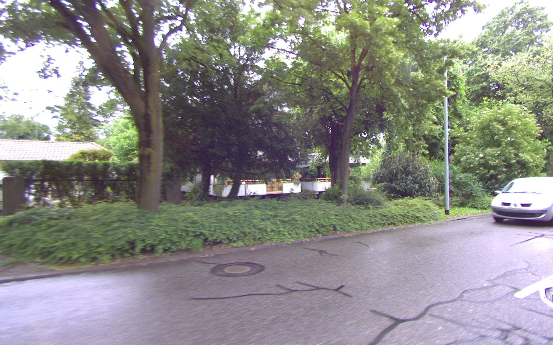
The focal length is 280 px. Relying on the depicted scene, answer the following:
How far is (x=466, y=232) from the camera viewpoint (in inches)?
314

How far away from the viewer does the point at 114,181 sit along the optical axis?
9899 millimetres

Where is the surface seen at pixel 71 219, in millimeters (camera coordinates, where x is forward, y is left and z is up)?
(6001, 4382, -913)

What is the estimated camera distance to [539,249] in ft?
19.3

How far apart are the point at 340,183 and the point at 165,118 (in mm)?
6675

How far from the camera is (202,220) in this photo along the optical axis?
660 centimetres

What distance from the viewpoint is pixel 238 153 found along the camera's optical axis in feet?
40.8

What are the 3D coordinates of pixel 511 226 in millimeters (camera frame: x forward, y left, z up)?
(8759, -7193, -1554)

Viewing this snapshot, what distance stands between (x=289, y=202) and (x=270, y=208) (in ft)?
2.61

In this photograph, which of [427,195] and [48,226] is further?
[427,195]

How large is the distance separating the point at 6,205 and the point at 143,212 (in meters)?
4.97

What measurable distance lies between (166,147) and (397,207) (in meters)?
9.10

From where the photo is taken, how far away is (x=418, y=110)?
10.4 metres

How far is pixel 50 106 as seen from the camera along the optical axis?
26.5ft

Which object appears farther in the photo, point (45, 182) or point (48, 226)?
point (45, 182)

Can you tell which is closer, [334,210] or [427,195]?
[334,210]

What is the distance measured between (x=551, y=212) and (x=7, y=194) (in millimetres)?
17069

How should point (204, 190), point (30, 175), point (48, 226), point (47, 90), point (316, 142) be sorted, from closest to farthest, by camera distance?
point (48, 226) < point (47, 90) < point (30, 175) < point (204, 190) < point (316, 142)

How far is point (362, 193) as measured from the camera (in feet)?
35.7

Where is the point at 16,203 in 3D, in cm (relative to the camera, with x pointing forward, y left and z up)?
(828, 764, -80)

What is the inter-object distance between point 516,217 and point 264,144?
1007 centimetres

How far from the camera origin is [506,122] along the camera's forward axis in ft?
49.0

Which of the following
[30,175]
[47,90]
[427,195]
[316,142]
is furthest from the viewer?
[316,142]
